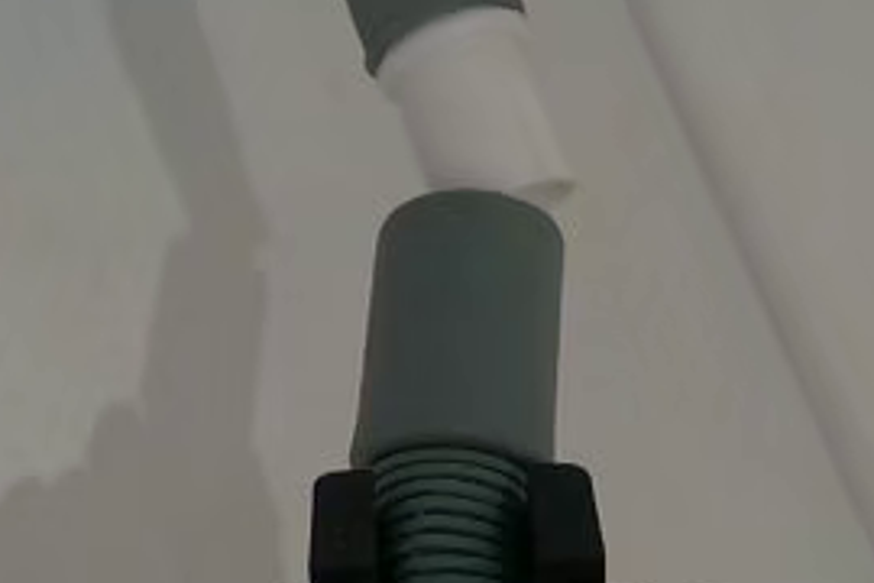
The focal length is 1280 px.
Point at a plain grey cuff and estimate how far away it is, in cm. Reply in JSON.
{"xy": [464, 325], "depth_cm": 17.5}
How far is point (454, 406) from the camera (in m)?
0.17
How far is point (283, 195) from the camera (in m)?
0.31
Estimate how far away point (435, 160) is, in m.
0.18
